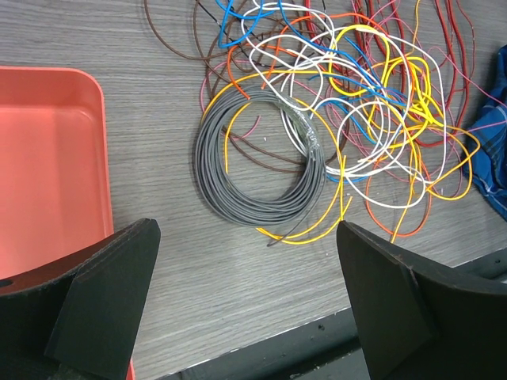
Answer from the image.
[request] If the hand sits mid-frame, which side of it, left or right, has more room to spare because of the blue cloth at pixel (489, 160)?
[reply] Left.
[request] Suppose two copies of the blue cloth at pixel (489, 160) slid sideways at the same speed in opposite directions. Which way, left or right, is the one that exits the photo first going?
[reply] Right.
